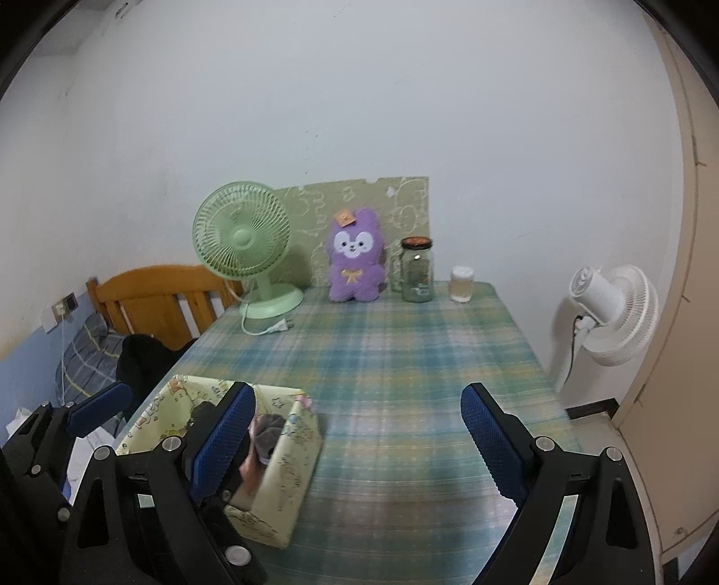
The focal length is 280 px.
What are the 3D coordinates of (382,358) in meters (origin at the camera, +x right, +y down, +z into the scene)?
(0.044, 0.085, 0.475)

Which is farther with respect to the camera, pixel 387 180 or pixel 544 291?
pixel 544 291

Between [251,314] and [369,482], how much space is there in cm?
50.7

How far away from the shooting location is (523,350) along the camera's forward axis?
1.439 ft

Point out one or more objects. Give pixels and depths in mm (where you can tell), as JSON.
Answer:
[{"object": "white fan", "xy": [615, 315]}, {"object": "purple plush toy", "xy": [355, 263], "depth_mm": 636}, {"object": "pale yellow cartoon-print fabric box", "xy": [287, 464], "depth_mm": 217}]

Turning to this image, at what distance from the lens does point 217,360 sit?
50.8 cm

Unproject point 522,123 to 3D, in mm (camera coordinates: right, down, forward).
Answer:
(426, -480, 496)

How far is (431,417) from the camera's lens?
34.8 cm

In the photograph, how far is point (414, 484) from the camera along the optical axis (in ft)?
0.86

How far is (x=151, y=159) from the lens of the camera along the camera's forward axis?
0.63 meters

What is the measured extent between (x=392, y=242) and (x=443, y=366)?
382mm

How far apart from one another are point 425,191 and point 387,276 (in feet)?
0.82

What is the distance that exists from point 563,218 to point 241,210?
0.83 meters

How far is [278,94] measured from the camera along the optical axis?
0.54m

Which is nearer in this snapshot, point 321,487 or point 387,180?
point 321,487

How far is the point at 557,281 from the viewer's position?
0.68m

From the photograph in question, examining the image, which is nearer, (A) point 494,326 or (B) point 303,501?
(B) point 303,501

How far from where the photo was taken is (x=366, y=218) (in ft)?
2.14
